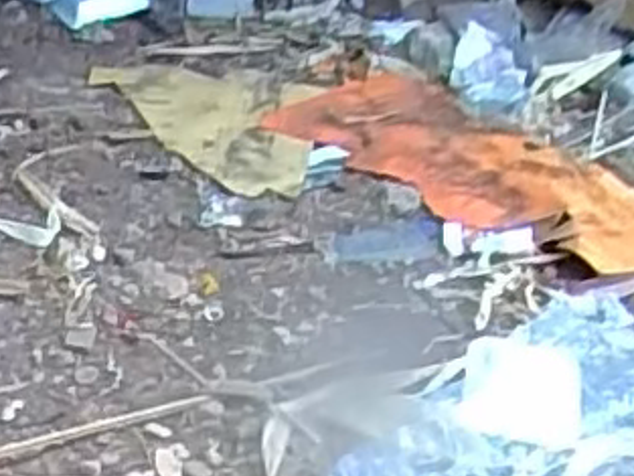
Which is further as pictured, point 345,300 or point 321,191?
point 321,191

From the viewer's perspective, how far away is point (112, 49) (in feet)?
6.59

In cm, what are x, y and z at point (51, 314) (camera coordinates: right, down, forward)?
(-32.6, 9.5, 142.5)

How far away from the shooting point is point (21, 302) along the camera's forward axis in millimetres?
1438

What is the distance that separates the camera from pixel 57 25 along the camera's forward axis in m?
2.10

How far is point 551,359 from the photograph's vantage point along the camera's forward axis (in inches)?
52.43

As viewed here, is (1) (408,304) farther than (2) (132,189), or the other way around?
(2) (132,189)

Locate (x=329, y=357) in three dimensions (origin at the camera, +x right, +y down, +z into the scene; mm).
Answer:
(14, 139, 1377)

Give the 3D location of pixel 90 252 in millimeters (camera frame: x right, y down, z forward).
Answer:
(-296, 18, 1522)

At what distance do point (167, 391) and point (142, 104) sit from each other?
2.245ft

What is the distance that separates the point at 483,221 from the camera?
157.7cm

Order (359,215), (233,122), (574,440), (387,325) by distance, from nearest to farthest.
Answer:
(574,440)
(387,325)
(359,215)
(233,122)

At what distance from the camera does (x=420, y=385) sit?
130.6 cm

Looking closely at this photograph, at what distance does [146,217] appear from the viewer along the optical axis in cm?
160.1

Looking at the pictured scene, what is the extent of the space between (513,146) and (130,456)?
78.1cm

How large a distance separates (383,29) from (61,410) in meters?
1.01

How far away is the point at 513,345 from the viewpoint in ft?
4.42

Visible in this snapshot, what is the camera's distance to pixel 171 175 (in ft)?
5.57

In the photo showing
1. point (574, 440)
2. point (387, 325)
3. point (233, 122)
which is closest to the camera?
point (574, 440)

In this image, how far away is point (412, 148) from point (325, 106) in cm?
16.6

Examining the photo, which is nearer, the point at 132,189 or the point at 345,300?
the point at 345,300

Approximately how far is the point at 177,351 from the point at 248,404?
137 mm

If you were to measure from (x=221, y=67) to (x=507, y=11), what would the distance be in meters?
0.47
